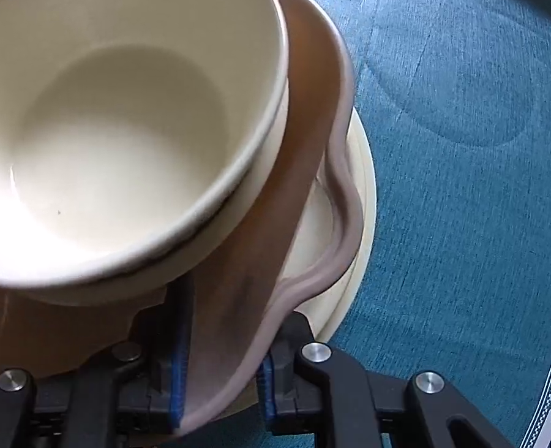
Give me the depth of the spot at (x=127, y=418). Give it in centimetres. Round it. Leave out the unit.
Answer: 7
How far from the camera would you say the spot at (x=453, y=21) is (centimetres)? Round it. Leave out the unit.
Answer: 21
Which of the spot at (x=468, y=102) and the spot at (x=390, y=422) is at the greater distance from the camera?
Answer: spot at (x=468, y=102)
